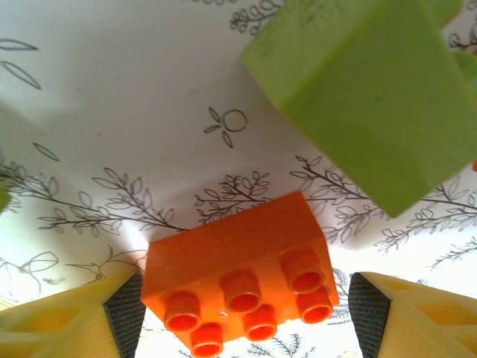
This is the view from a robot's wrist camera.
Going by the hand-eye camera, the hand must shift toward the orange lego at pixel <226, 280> up.
